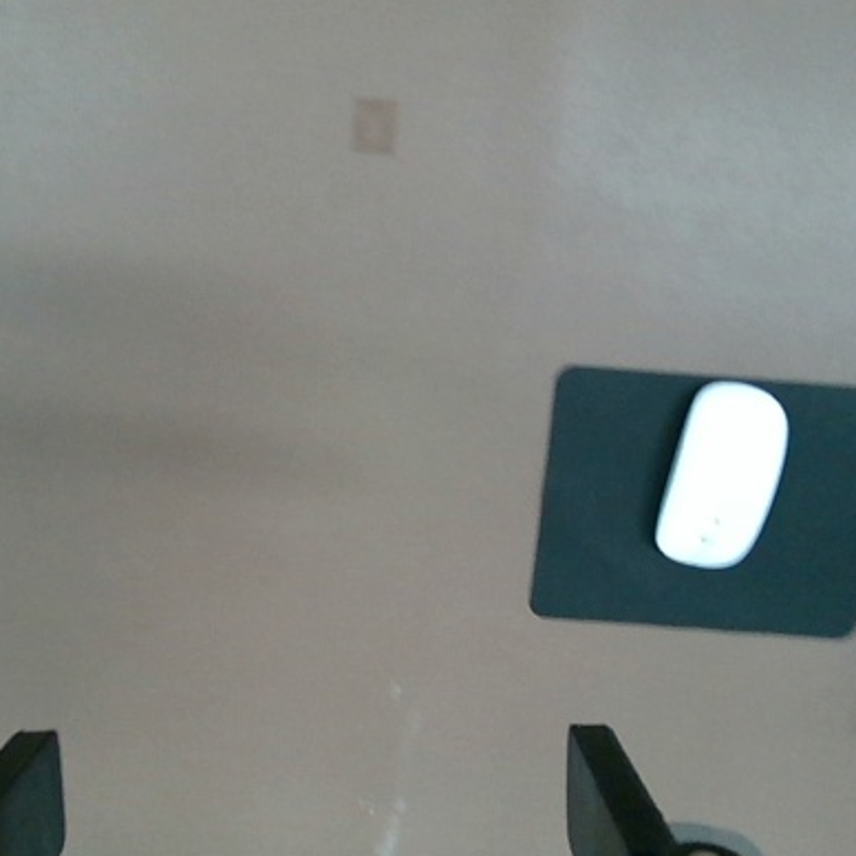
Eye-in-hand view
the mouse longest visible dimension	11.4cm.
the mouse - width	6.3cm.
